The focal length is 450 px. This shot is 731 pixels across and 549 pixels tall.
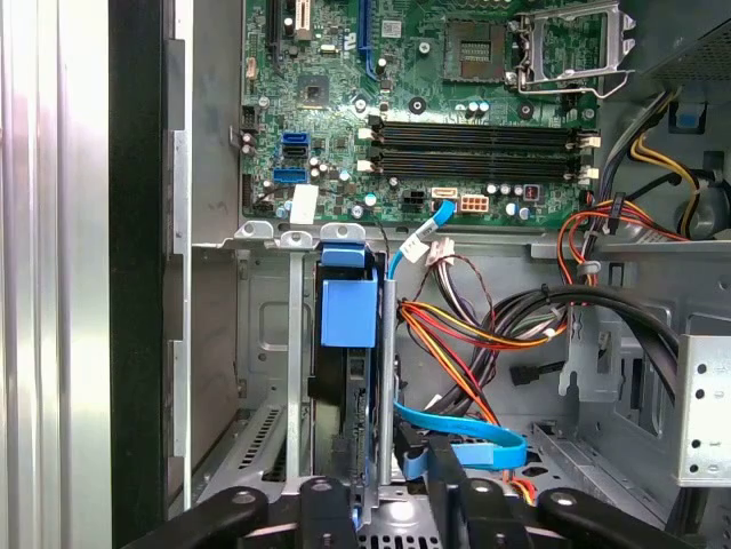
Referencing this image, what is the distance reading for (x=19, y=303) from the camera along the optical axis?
0.332m

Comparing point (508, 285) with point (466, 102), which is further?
point (508, 285)

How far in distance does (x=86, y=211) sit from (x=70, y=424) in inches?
6.39

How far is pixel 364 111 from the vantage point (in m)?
0.308

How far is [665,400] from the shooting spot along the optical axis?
233 mm

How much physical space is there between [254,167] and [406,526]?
23.7cm

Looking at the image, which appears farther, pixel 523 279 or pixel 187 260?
pixel 523 279

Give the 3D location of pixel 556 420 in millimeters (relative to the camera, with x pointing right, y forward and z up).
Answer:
(144, 339, -105)

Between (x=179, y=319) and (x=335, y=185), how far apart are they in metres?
0.171

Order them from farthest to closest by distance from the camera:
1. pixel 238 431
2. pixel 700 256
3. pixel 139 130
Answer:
pixel 238 431, pixel 700 256, pixel 139 130

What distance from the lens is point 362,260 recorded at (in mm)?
169

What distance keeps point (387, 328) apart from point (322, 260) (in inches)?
1.59

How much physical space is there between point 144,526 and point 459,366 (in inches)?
6.79

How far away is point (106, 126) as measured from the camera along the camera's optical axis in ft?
0.508

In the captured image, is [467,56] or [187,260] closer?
[187,260]

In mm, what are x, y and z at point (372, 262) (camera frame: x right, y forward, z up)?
(3, 179, 7)

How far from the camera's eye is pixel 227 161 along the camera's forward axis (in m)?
0.283

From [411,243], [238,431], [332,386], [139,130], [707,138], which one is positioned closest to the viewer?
[139,130]

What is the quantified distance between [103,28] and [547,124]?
324 millimetres

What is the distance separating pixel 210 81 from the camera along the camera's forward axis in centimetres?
24.6

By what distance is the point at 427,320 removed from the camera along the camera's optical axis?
265 millimetres

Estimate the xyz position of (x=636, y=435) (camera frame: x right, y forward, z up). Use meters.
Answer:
(0.157, 0.260, -0.090)

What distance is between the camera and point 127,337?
15.9 centimetres
